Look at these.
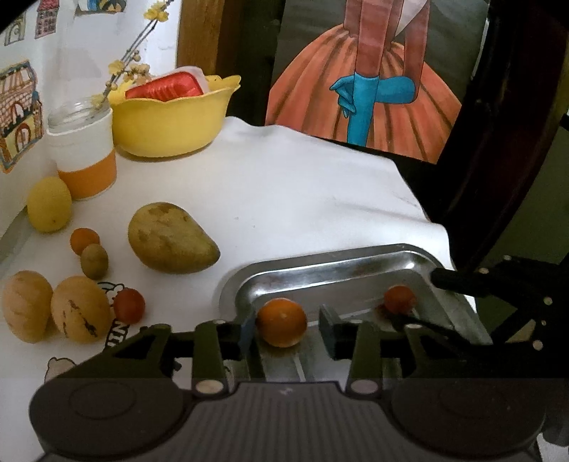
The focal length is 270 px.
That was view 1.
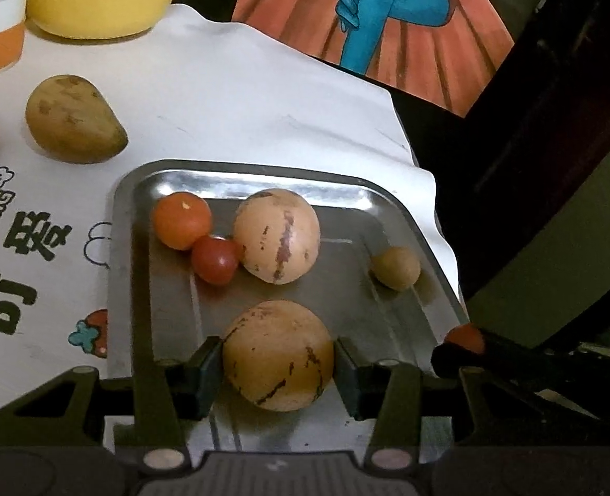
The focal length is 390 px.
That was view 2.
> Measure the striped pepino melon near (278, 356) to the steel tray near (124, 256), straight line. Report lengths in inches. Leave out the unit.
3.9
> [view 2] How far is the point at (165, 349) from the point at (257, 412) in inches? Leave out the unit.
2.0
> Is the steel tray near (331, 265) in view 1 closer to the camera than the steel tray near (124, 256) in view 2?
No
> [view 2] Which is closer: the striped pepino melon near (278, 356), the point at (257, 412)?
striped pepino melon near (278, 356)
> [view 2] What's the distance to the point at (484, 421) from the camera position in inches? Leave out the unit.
2.7
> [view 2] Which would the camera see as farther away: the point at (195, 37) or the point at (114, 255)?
point at (195, 37)
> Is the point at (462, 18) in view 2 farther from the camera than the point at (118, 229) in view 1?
Yes
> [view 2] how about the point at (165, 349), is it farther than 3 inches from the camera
Yes
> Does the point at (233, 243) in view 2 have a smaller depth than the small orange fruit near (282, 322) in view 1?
No
